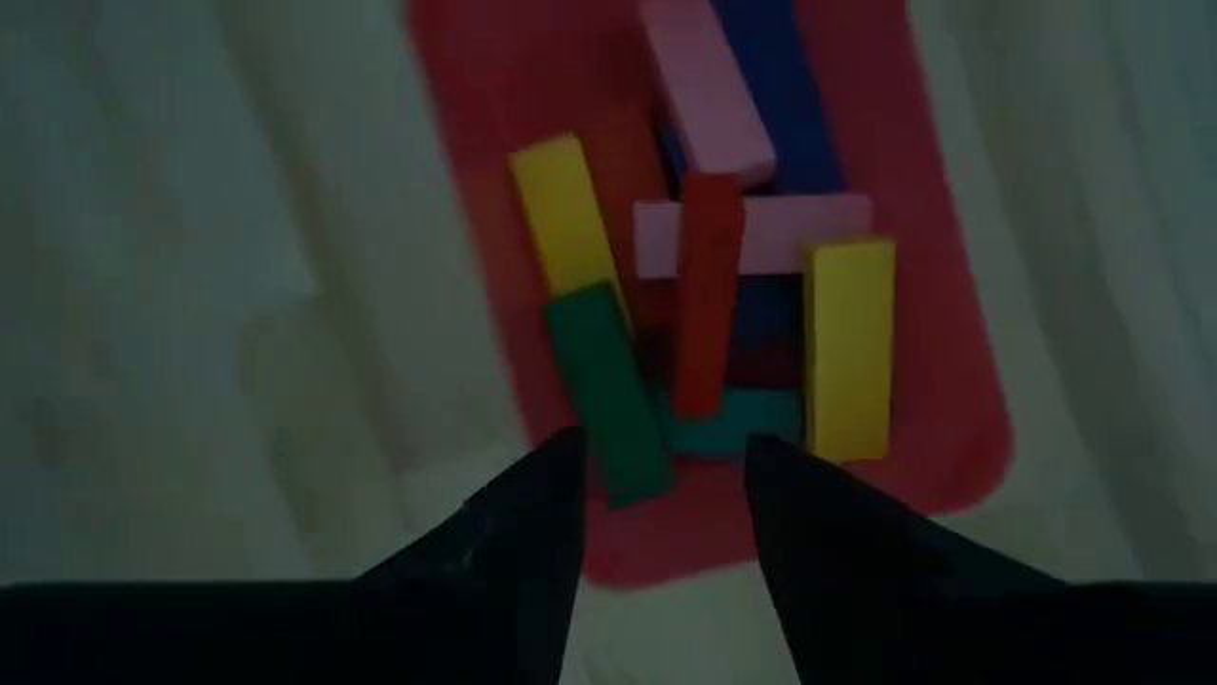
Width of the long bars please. 1.7 cm
